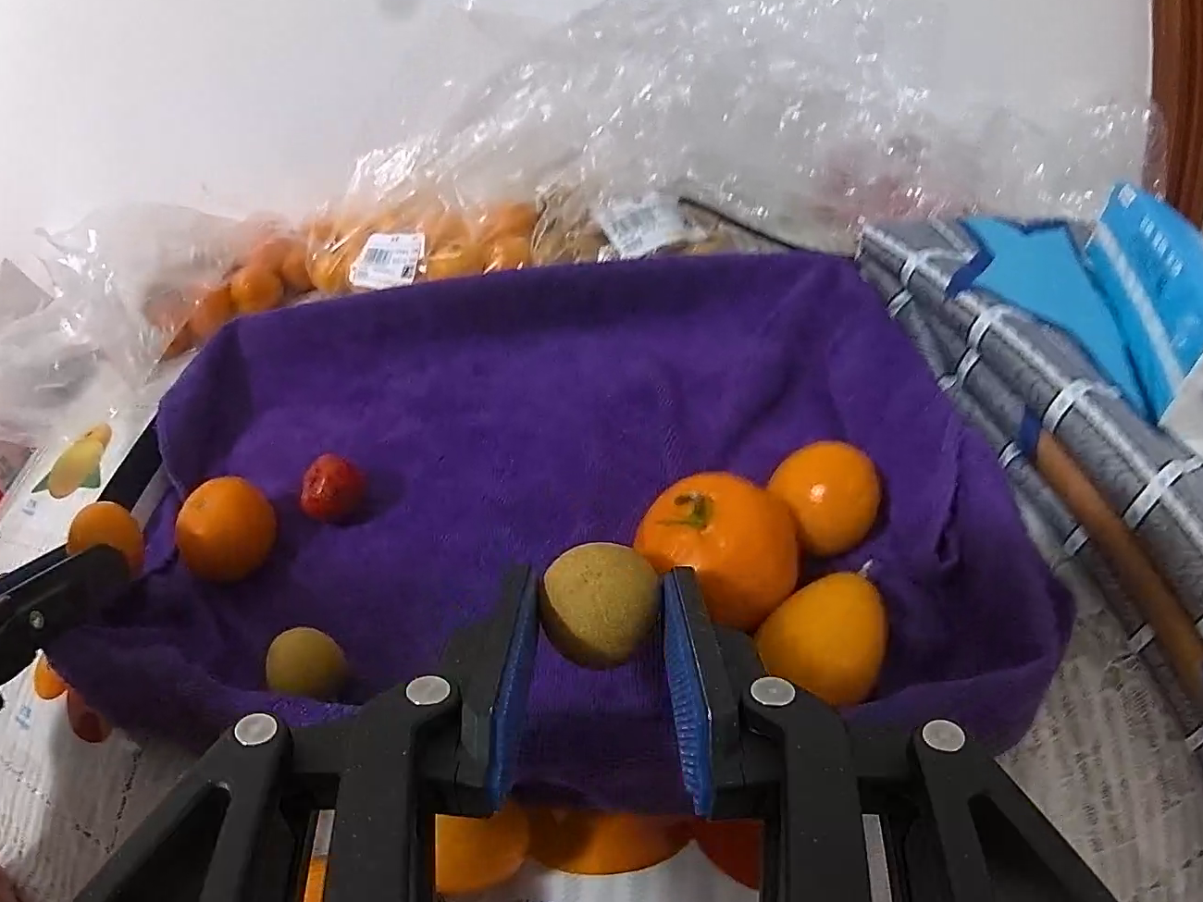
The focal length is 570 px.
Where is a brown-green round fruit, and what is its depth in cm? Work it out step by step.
Location: (600, 602)
Opposite edges: (600, 542), (600, 669)
Span in pixels = 669 - 542 = 127 px
Real span ≈ 2.6 cm
Depth = focal length × real span / span in pixels = 570 × 2.6 / 127 = 11.7 cm
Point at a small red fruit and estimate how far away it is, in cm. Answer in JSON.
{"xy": [331, 487], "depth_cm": 18.3}
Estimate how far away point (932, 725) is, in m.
0.066
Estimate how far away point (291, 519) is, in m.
0.195
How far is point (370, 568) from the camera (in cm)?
17.7
